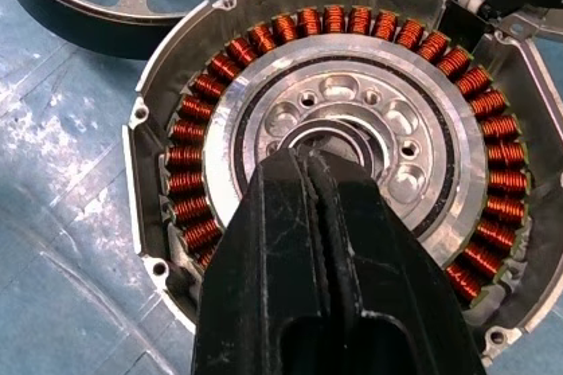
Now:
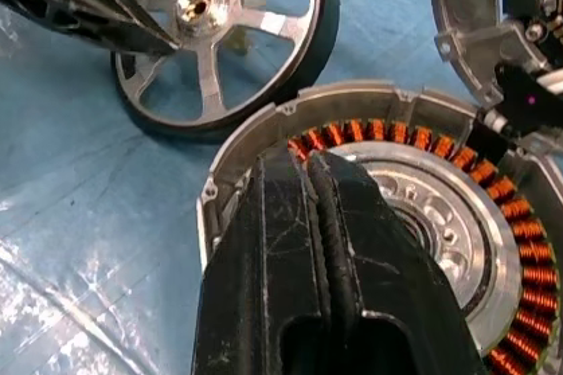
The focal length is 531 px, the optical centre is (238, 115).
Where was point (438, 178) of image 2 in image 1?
[403, 76]
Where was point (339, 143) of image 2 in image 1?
[290, 38]
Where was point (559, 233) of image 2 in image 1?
[536, 128]
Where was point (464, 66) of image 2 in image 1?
out of view
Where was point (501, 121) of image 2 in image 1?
[478, 0]
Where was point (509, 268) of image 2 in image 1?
[474, 175]
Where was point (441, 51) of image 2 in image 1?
out of view
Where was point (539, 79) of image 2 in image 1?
out of view
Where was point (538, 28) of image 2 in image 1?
out of view
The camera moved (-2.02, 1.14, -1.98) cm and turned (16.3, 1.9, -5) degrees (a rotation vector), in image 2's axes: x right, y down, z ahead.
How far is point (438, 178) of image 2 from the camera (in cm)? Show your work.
In image 1: (403, 76)
Lens distortion: small
With the camera's turn undone = (403, 76) rotated by (-16.3, -1.9, 5) degrees = (384, 242)
Shift in y = 242 − 178 = 64 px
Pixels from centre = 242 − 115 = 127 px
Depth = (focal length × move down − pixels from centre × move ahead) ÷ shift = (531 × 1.14 − 127 × (-1.98)) ÷ 64 = (605.34 − (-251.46)) ÷ 64 = 856.8 ÷ 64 = 13.4 cm
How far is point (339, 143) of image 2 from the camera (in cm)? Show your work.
In image 1: (290, 38)
Lens distortion: small
With the camera's turn undone = (290, 38) rotated by (-16.3, -1.9, 5) degrees = (272, 194)
Shift in x = 272 − 339 = -67 px
Pixels from centre = 272 − 238 = 34 px
Depth = (focal length × move right − pixels from centre × move ahead) ÷ shift = (531 × (-2.02) − 34 × (-1.98)) ÷ (-67) = (-1072.62 − (-67.32)) ÷ (-67) = -1005.3 ÷ (-67) = 15.0 cm
